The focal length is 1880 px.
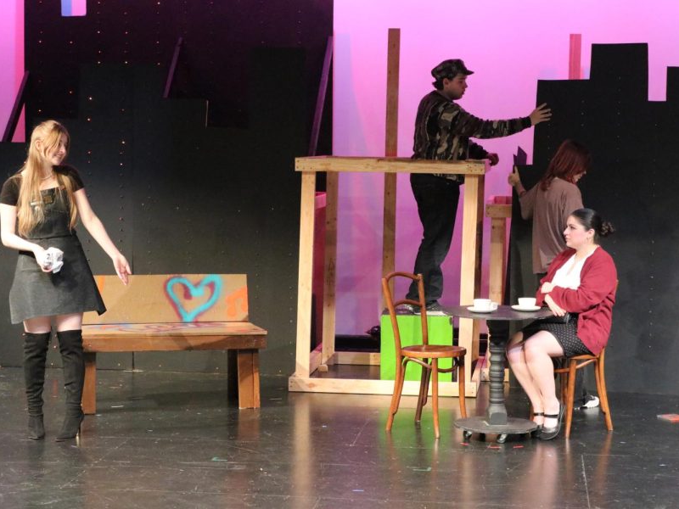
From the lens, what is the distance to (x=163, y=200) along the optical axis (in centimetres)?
1259

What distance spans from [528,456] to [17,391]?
3797 millimetres

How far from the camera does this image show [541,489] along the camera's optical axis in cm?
801

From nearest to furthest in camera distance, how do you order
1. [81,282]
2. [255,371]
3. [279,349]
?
1. [81,282]
2. [255,371]
3. [279,349]

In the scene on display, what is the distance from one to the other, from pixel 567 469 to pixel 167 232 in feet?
15.5

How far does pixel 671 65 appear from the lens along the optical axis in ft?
43.9

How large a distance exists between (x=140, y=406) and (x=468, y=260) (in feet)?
7.04

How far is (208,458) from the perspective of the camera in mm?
8797

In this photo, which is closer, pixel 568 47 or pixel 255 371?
pixel 255 371

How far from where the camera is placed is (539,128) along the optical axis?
11822mm

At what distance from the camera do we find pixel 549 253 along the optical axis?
1135 centimetres

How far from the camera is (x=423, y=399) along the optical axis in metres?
10.2

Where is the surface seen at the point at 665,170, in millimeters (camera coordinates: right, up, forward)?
(2021, 523, 11613)

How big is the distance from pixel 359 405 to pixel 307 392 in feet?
2.14

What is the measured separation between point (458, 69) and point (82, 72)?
268 centimetres

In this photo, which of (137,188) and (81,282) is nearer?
(81,282)

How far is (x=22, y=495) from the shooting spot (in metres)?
7.76

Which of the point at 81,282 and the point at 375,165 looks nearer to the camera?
the point at 81,282

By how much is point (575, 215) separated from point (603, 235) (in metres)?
0.76

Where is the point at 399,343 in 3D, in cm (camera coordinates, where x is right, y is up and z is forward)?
(31, -47, 986)

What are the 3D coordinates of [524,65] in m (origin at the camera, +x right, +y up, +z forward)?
(1.34, 1.37, 13.62)

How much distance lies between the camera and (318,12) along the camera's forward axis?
1333 centimetres

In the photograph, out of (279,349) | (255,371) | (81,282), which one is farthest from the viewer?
(279,349)
